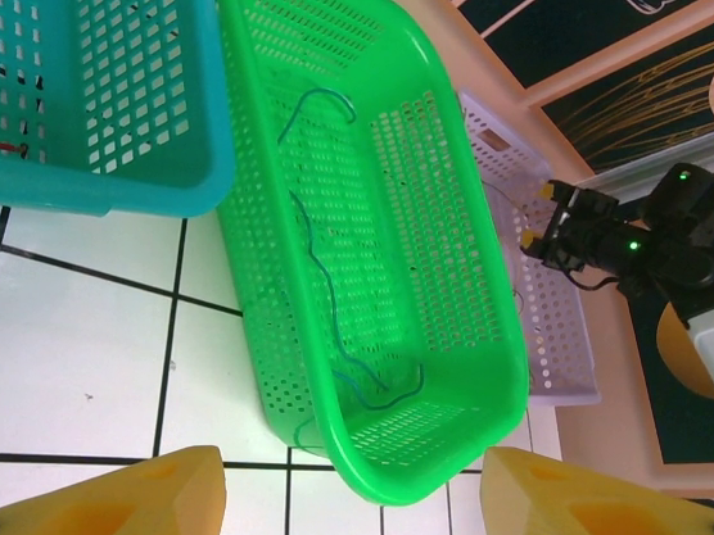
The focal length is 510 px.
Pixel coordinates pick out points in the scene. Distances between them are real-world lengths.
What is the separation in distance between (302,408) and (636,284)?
0.391 meters

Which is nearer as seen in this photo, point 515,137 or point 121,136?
point 121,136

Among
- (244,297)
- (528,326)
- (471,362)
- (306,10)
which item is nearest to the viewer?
(244,297)

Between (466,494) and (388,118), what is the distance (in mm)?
382

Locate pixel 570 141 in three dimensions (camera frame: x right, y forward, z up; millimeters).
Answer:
(304, 732, 178)

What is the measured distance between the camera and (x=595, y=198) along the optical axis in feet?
1.953

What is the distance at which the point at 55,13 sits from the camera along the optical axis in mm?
303

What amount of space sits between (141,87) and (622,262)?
46.8cm

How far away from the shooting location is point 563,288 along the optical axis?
689 mm

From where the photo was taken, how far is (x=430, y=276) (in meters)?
0.490

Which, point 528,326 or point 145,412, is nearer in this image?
point 145,412

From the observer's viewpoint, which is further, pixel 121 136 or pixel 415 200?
pixel 415 200

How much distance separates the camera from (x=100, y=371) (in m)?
0.270

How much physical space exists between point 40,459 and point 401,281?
33.7cm

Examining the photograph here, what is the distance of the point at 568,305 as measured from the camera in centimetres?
67.7

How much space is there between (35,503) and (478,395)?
0.403 meters

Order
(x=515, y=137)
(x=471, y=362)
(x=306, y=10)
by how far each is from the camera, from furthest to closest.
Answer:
(x=515, y=137) → (x=471, y=362) → (x=306, y=10)

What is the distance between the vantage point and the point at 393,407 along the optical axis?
0.430 meters

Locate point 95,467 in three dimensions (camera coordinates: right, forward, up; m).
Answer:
(-0.135, 0.254, -0.104)

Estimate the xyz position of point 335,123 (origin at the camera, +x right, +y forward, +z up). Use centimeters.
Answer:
(-2.1, 49.5, 13.8)

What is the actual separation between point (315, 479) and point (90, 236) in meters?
0.222

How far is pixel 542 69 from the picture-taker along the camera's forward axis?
60.6 cm

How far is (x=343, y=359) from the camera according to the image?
0.411m
